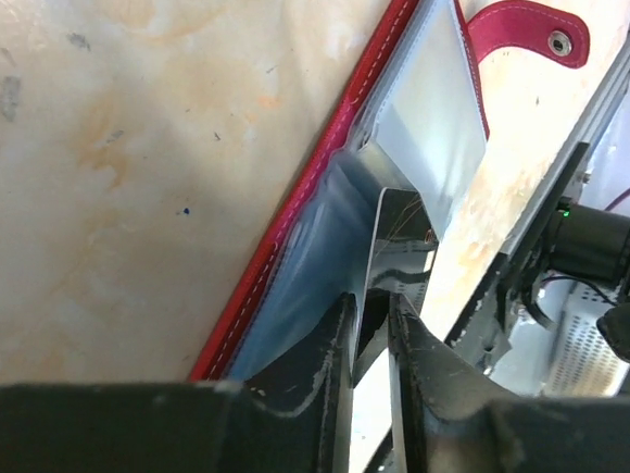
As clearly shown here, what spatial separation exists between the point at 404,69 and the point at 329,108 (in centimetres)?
2.6

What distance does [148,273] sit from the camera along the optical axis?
0.098m

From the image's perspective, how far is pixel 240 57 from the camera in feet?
0.324

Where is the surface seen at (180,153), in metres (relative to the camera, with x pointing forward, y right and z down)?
(0.095, -0.026, -0.016)

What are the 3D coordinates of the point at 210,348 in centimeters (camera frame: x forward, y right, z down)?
(11.6, -2.5, 2.7)

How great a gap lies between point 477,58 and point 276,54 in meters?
0.109

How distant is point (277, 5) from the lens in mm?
102

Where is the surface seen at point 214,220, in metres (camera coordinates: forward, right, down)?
(0.107, -0.022, -0.004)

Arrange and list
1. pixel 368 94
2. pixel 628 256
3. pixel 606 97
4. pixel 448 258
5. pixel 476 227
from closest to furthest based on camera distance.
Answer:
pixel 368 94 < pixel 448 258 < pixel 476 227 < pixel 628 256 < pixel 606 97

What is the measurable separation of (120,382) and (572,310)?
0.733m

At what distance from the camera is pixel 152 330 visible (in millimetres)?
104

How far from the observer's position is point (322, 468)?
0.060 metres

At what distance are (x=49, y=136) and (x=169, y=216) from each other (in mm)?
27

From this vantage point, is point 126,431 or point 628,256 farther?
point 628,256

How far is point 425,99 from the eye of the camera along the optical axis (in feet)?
0.473

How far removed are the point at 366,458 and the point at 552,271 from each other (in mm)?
263

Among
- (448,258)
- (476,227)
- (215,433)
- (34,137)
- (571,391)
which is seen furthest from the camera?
(571,391)

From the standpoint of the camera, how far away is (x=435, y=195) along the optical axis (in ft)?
0.566

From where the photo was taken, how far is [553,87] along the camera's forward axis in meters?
0.291

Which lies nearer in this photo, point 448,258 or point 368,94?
point 368,94

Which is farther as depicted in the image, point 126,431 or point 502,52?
point 502,52

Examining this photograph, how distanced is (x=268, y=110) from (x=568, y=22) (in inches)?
4.48

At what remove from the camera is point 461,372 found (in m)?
0.082
